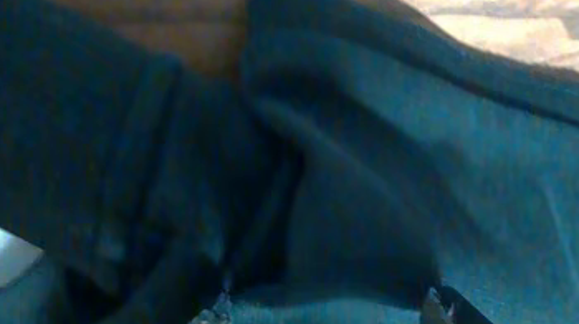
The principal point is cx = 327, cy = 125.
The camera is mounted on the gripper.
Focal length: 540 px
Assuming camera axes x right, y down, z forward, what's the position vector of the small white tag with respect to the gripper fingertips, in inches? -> (-2.8, -0.2, 0.9)
